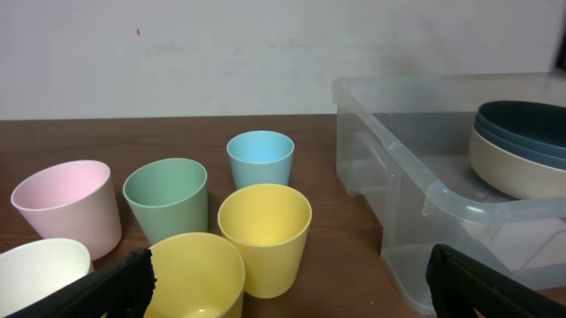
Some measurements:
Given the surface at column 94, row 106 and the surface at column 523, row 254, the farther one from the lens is the surface at column 94, row 106.
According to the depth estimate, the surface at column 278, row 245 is 212 millimeters from the camera.
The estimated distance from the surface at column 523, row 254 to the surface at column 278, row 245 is 182 millimeters.
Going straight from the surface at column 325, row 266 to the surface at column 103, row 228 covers 227 millimeters.
